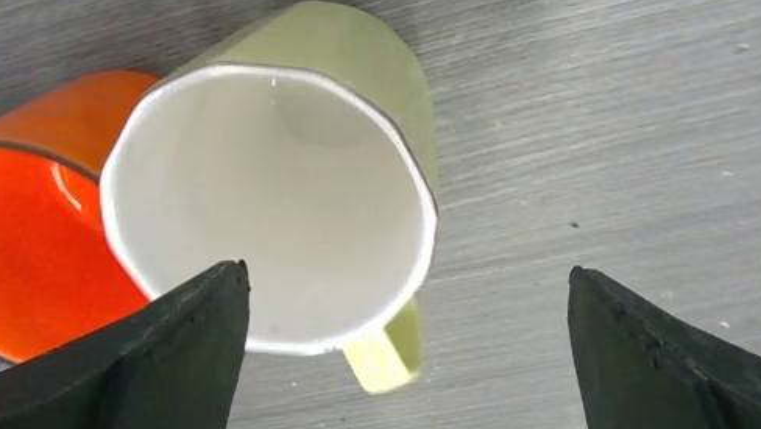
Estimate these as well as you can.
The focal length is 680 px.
Input: Looking at a see-through print of this image from the printed side, is the orange mug at (x=16, y=273) to the right or left of the cup at (x=269, y=172)? Format: JSON
Output: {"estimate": "left"}
Input: To touch the orange mug at (x=16, y=273) and then the cup at (x=269, y=172), should the gripper travel to the left or right? Format: JSON
Output: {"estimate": "right"}
Input: Viewing this photo on a small screen that starts at the top and scrolls down, which of the orange mug at (x=16, y=273) or the cup at (x=269, y=172) comes into view last? Format: JSON
Output: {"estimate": "the orange mug"}
